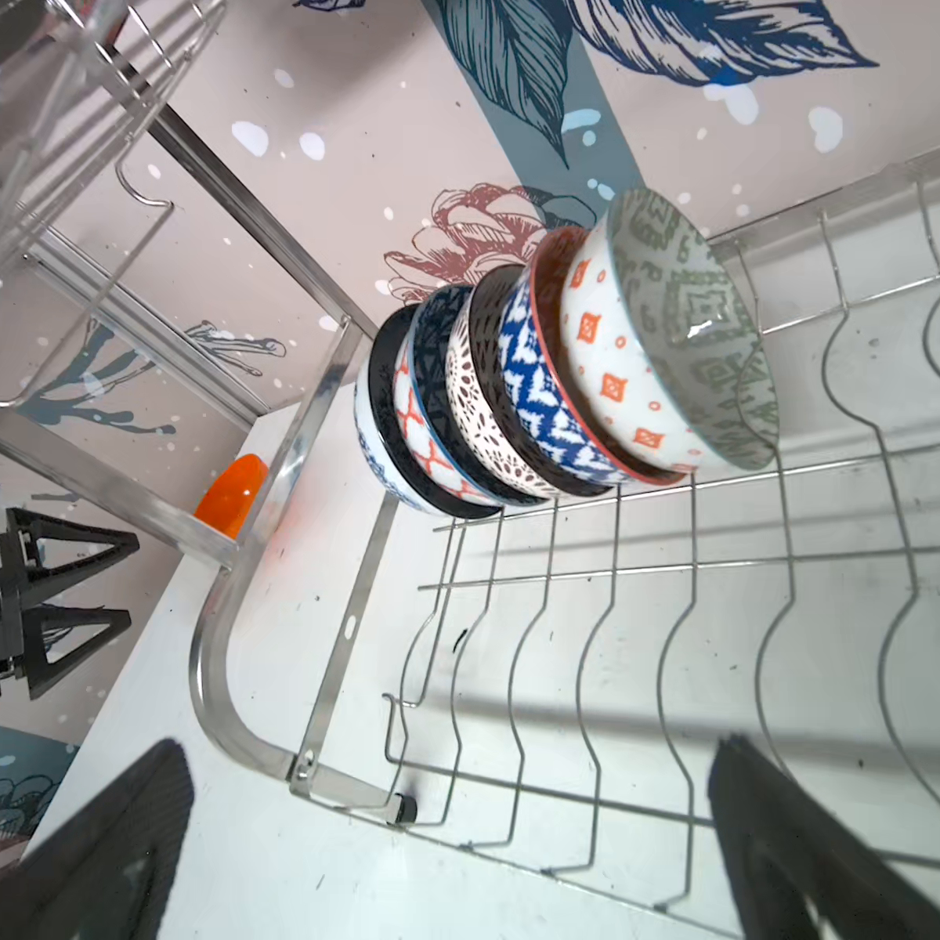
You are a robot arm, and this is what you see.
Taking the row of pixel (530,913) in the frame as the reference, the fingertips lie above it.
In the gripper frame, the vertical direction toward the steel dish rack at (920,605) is down.
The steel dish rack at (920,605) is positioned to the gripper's right.
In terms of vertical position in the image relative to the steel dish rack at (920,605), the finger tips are further down.
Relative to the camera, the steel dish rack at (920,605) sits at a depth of 20.6 centimeters.
